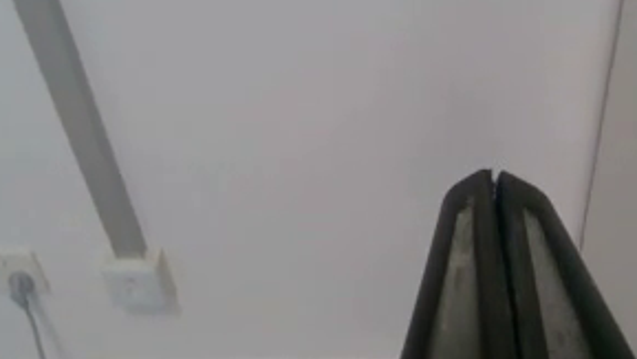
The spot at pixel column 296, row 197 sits 0.91m from the camera.
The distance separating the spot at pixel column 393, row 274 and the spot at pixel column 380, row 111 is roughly 0.26m.
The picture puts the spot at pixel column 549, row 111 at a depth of 0.79m.
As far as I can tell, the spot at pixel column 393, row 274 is 0.97m from the camera.
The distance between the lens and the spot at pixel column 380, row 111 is 0.82m.
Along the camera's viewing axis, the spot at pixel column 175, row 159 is 0.89m out.
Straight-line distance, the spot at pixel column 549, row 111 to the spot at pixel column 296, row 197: 0.32m.
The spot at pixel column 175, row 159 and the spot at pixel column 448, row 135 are 0.32m apart.
